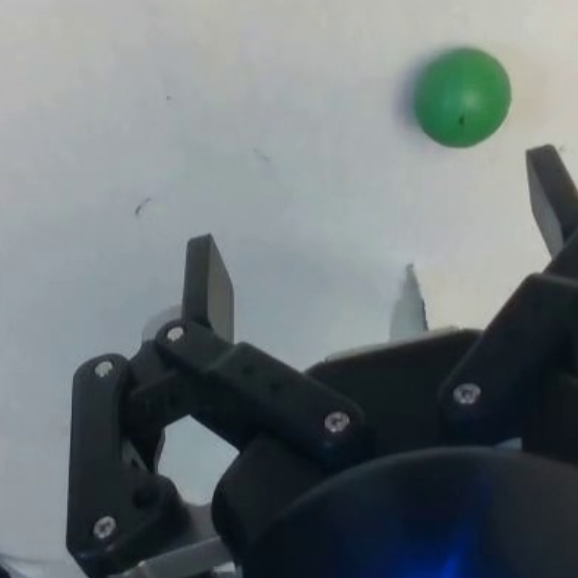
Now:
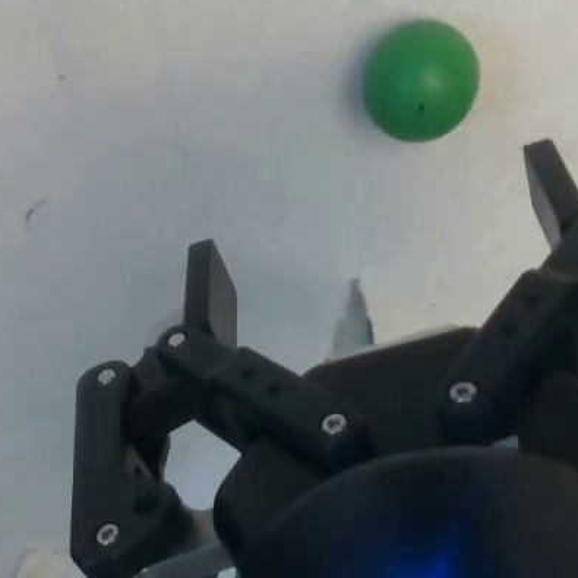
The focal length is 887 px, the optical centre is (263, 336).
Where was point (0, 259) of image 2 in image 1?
[113, 247]
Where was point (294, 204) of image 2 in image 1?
[358, 200]
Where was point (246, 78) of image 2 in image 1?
[318, 96]
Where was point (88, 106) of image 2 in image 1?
[189, 120]
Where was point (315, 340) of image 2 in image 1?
[374, 320]
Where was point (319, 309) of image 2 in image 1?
[379, 291]
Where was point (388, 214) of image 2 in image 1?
[437, 209]
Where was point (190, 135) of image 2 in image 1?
[272, 143]
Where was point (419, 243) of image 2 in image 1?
[464, 234]
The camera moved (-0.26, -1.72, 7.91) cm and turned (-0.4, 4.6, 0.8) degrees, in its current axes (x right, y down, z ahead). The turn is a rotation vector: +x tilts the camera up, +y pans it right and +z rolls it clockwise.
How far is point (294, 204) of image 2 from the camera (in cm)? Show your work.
Same point in image 1: (358, 200)
Lens distortion: small
Corrected for the turn = (358, 200) rotated by (0.4, -4.6, -0.8) degrees = (285, 194)
Parallax in y = 194 - 204 = -10 px
Pixels from centre = 194 - 336 = -142 px
Depth = (focal length * move down - pixels from centre * move ahead) / parallax = (887 * (-1.72) - (-142) * 7.91) / (-10) = (-1525.64 - (-1123.22)) / (-10) = -402.42 / (-10) = 40.2 cm
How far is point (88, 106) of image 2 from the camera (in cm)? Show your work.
Same point in image 1: (189, 120)
Lens distortion: small
Corrected for the turn = (189, 120) rotated by (0.4, -4.6, -0.8) degrees = (113, 113)
Parallax in x = 113 - 88 = 25 px
Pixels from centre = 113 - 263 = -150 px
Depth = (focal length * move right - pixels from centre * move ahead) / parallax = (887 * (-0.26) - (-150) * 7.91) / 25 = (-230.62 - (-1186.5)) / 25 = 955.88 / 25 = 38.2 cm
